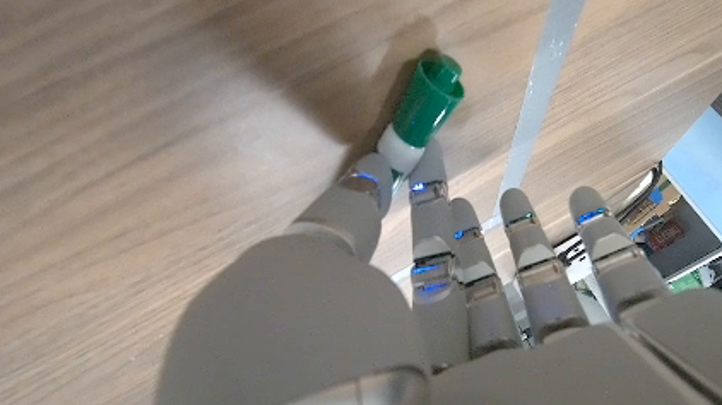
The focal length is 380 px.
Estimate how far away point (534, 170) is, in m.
0.26
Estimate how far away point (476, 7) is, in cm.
12.3
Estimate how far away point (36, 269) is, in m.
0.12
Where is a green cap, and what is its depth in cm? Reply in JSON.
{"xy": [433, 93], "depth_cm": 12.4}
